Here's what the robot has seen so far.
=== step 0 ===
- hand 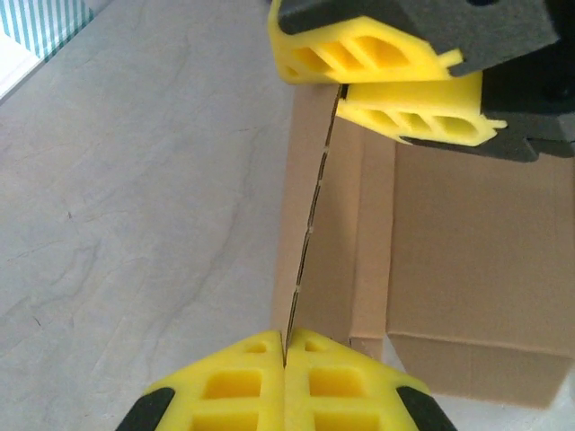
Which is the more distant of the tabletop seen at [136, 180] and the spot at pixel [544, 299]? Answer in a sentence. Of the tabletop seen at [136, 180] and the spot at pixel [544, 299], the camera is farther from the tabletop seen at [136, 180].
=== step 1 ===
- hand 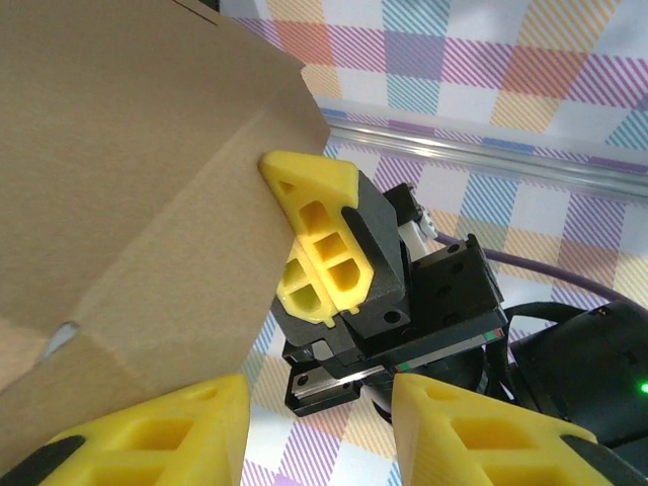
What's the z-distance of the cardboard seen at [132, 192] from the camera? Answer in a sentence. The cardboard seen at [132, 192] lies at roughly 8.9 centimeters from the camera.
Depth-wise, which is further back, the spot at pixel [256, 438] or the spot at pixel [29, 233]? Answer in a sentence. Between the spot at pixel [29, 233] and the spot at pixel [256, 438], the one that lies farther from the camera is the spot at pixel [256, 438].
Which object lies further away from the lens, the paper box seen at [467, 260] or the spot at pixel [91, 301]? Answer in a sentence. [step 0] Depth comparison of the paper box seen at [467, 260] and the spot at pixel [91, 301]: the farther is the spot at pixel [91, 301].
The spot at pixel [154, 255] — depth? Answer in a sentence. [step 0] In camera coordinates, the spot at pixel [154, 255] has a depth of 34.7 centimeters.
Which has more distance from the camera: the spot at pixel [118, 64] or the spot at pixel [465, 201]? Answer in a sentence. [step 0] Between the spot at pixel [465, 201] and the spot at pixel [118, 64], the greater distance from the camera belongs to the spot at pixel [118, 64].
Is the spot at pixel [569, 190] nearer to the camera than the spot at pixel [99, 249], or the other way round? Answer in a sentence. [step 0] Between the spot at pixel [99, 249] and the spot at pixel [569, 190], the one more in the foreground is the spot at pixel [569, 190].
